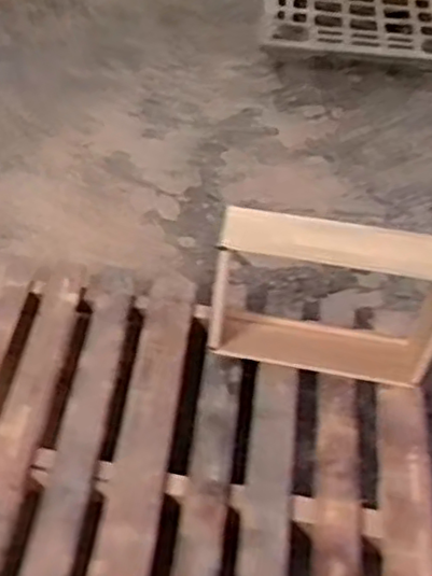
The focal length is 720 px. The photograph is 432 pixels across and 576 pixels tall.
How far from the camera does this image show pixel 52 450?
1.430 meters

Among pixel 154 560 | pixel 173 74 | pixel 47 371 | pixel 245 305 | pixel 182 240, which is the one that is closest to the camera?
pixel 154 560

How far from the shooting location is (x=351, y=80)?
247.1 cm

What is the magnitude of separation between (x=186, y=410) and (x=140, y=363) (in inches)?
6.08

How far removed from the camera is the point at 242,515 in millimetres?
1382

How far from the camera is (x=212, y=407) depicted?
4.905 ft

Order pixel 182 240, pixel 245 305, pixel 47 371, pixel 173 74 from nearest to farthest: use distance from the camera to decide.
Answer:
1. pixel 47 371
2. pixel 245 305
3. pixel 182 240
4. pixel 173 74

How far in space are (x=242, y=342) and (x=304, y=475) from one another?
29.0 cm

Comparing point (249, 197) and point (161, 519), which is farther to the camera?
point (249, 197)

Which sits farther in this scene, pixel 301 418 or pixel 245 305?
pixel 245 305

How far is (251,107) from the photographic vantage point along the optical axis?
2282 mm

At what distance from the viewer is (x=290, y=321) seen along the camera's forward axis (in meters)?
1.605

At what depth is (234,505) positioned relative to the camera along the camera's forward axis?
1.399 meters

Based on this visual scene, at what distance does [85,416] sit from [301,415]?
0.444 metres

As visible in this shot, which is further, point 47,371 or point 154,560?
point 47,371

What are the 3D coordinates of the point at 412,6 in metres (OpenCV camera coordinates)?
(0.656, -0.949, 2.451)

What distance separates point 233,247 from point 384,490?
0.531 m

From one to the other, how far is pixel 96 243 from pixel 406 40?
1293 millimetres

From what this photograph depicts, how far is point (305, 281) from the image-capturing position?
1.865 metres

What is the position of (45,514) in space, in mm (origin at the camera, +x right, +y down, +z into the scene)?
(-322, 425, 1361)

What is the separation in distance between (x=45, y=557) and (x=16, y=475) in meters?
0.161

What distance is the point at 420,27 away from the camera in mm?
2437

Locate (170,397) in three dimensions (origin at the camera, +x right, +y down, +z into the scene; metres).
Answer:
(-0.095, 0.224, 1.492)
